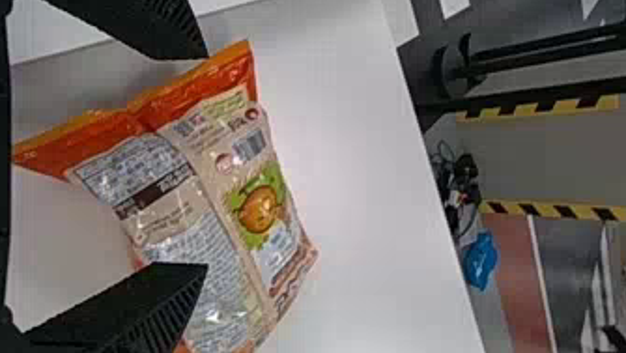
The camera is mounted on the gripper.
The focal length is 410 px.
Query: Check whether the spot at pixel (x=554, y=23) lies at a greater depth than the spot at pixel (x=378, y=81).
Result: yes
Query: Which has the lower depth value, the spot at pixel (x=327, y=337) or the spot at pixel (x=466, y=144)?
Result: the spot at pixel (x=327, y=337)
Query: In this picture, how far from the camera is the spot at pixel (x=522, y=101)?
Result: 126 centimetres
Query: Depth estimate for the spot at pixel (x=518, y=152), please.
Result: 209 centimetres
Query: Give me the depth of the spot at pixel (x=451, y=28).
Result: 225 centimetres
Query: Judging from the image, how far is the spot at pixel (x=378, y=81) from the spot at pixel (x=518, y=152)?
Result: 189 centimetres
